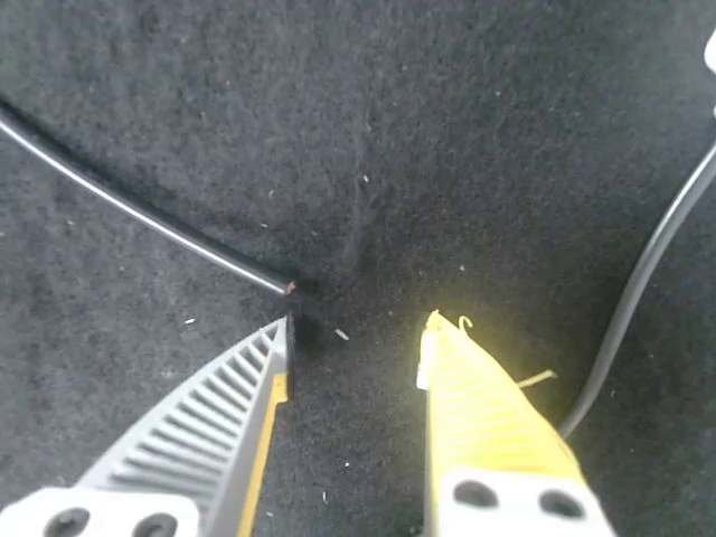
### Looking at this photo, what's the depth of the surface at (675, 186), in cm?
12.0 centimeters

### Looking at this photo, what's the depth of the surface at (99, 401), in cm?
12.4 centimeters

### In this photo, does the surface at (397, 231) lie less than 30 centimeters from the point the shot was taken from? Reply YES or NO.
YES

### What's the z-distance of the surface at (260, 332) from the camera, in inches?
4.5 inches

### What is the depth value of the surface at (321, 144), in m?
0.113 meters

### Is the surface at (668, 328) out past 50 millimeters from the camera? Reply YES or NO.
YES

